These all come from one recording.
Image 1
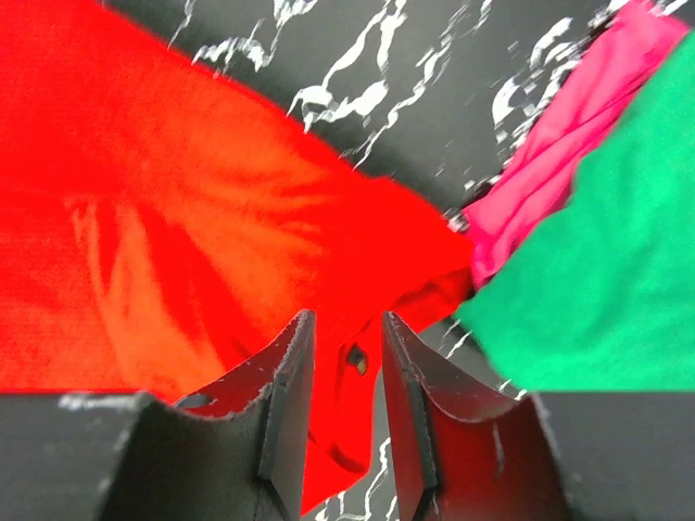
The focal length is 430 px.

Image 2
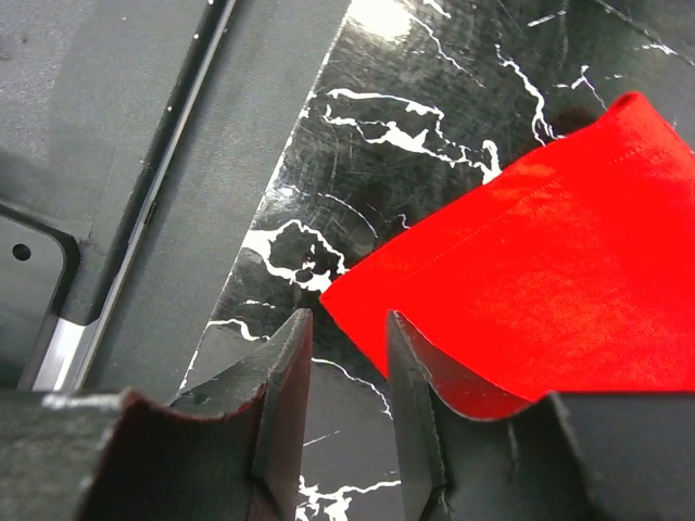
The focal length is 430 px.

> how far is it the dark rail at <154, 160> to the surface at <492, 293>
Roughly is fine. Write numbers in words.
six inches
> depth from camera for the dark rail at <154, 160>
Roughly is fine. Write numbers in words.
six inches
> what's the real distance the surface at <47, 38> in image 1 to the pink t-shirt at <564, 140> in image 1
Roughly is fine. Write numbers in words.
twelve inches
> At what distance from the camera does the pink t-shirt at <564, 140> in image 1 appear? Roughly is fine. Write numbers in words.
eleven inches
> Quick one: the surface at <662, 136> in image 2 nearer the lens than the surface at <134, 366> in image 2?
yes
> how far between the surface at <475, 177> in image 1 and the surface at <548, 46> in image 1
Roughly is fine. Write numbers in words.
four inches
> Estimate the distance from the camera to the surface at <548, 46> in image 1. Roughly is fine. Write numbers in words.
eleven inches
